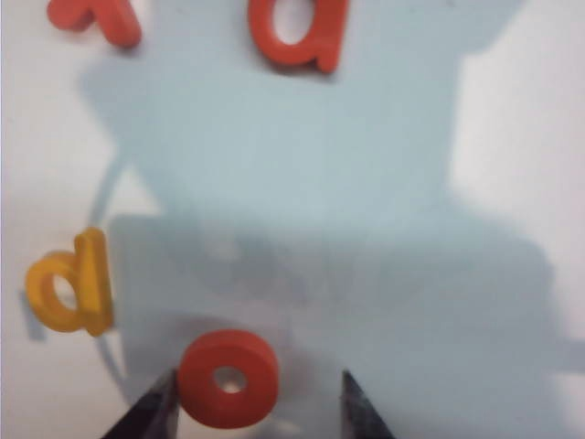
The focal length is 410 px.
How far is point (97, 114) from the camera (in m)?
0.105
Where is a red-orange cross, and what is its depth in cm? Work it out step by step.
Pixel: (96, 16)
Opposite edges: (52, 24), (139, 24)
Size in the image = 139 - 52 = 87 px
Actual size ~ 2.0 cm
Distance from the camera = focal length * actual size / size in the image = 410 * 2.0 / 87 = 9.4 cm
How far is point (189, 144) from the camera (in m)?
0.104
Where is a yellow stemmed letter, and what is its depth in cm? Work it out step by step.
Pixel: (71, 283)
Opposite edges: (24, 288), (109, 280)
Size in the image = sqrt((109 - 24)**2 + (288 - 280)**2) = 85 px
Actual size ~ 2.5 cm
Distance from the camera = focal length * actual size / size in the image = 410 * 2.5 / 85 = 12.1 cm
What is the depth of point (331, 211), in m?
0.105
